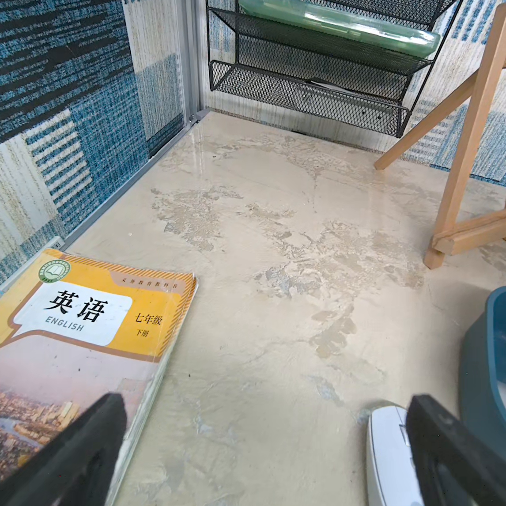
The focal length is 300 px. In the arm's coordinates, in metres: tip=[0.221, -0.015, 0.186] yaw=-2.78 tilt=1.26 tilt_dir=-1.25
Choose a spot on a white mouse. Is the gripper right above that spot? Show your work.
White mouse: at (390, 471)
Where the gripper would land: (239, 491)
Offset right in the image ~ 0.106 m
Offset up in the image ~ 0.009 m
Image right, in the arm's axes = (cos(yaw), sin(yaw)) = (cos(-2.78), sin(-2.78)) = (-0.935, -0.354)
Image up, in the arm's axes = (-sin(yaw), cos(yaw)) = (0.354, -0.935)
Move = offset right * image right + offset up * image up = 0.106 * (-0.935, -0.354) + 0.009 * (0.354, -0.935) = (-0.096, -0.046) m
Goal = tip + move = (0.221, -0.015) + (-0.096, -0.046) = (0.125, -0.061) m
Distance to move = sqrt((-0.096)**2 + (-0.046)**2) = 0.106 m
Lined up (within 0.02 m)? 0.106 >= 0.02, so no
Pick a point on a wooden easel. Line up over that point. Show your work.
Wooden easel: at (455, 237)
Where the gripper would land: (239, 491)
Offset right in the image ~ 0.229 m
Offset up in the image ~ 0.210 m
Image right, in the arm's axes = (cos(yaw), sin(yaw)) = (cos(-2.78), sin(-2.78)) = (-0.935, -0.354)
Image up, in the arm's axes = (-sin(yaw), cos(yaw)) = (0.354, -0.935)
Move = offset right * image right + offset up * image up = 0.229 * (-0.935, -0.354) + 0.210 * (0.354, -0.935) = (-0.140, -0.277) m
Goal = tip + move = (0.221, -0.015) + (-0.140, -0.277) = (0.081, -0.292) m
Distance to move = sqrt((-0.140)**2 + (-0.277)**2) = 0.310 m
Lined up before the move (within 0.02 m)? 0.310 >= 0.02, so no
